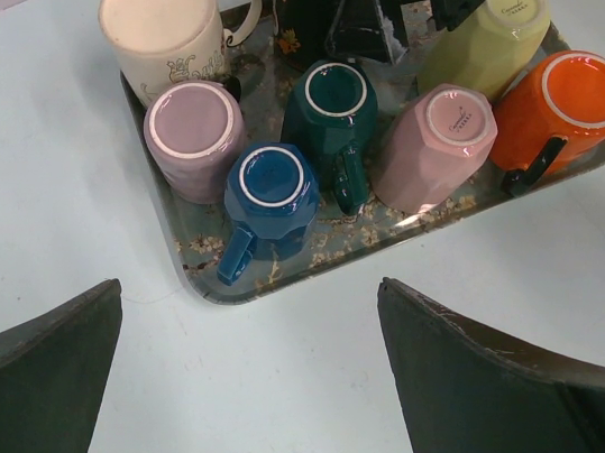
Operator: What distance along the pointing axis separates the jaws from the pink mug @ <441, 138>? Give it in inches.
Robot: 7.0 in.
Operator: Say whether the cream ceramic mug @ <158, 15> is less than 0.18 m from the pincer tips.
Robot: No.
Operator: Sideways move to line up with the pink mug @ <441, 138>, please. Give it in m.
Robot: Right: 0.140 m.
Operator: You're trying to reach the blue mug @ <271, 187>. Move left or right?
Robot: Right.
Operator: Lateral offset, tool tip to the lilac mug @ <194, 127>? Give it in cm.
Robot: Left: 4.6 cm.
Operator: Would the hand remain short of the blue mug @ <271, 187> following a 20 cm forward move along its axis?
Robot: No.
